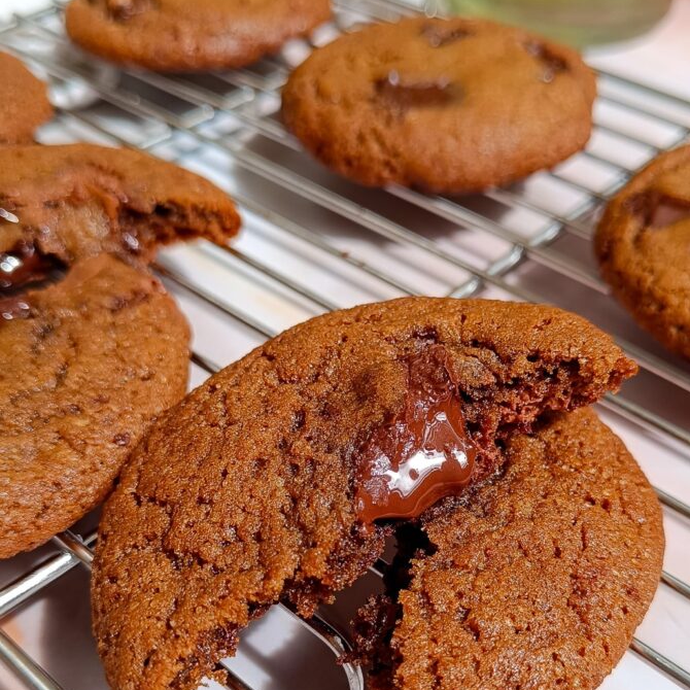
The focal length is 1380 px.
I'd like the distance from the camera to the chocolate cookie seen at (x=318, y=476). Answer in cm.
18.0 centimetres from the camera.
